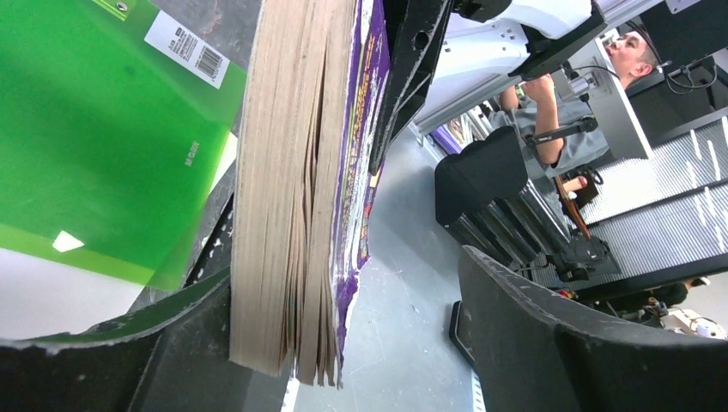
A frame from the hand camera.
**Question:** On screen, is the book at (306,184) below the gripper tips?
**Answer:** No.

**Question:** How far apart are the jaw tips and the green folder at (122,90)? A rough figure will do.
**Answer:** 26 centimetres.

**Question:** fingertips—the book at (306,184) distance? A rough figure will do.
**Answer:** 6 centimetres.

